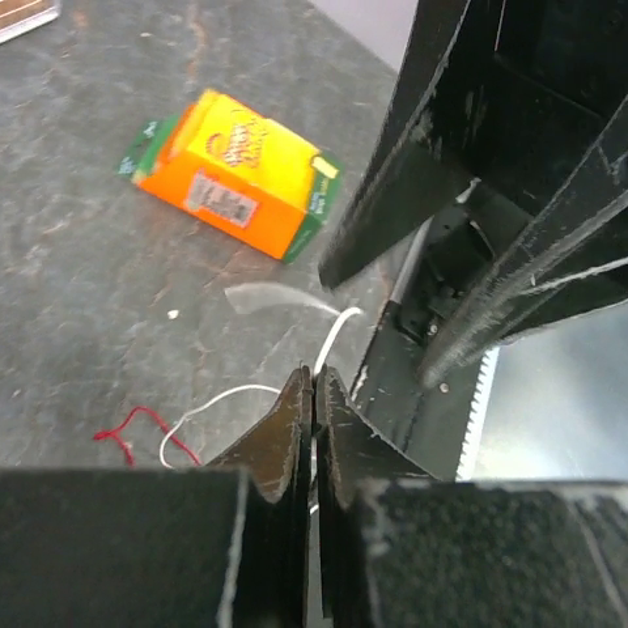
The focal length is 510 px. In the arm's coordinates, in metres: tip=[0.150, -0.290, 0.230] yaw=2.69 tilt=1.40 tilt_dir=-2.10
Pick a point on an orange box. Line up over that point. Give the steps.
Orange box: pixel (223, 162)
Going straight down, the gripper lands at: (170, 500)
Offset right in the picture ≈ -0.008 m, after correcting for the viewing angle (in raw pixels, the point is right of the landing spot)
Offset up in the picture ≈ 0.220 m
Picture right, in the arm's axes = (cos(yaw), sin(yaw)) = (cos(2.69), sin(2.69)) = (-0.900, 0.436)
Picture up, in the arm's axes = (-sin(yaw), cos(yaw)) = (-0.436, -0.900)
Move = offset right × picture right + offset up × picture up = -0.008 × (-0.900, 0.436) + 0.220 × (-0.436, -0.900) = (-0.089, -0.201) m
Goal = tip + move = (0.150, -0.290) + (-0.089, -0.201) = (0.061, -0.491) m
Length of the move = √((-0.089)² + (-0.201)²) = 0.220 m
Lined up to begin with (within 0.02 m)? 0.220 ≥ 0.02, so no
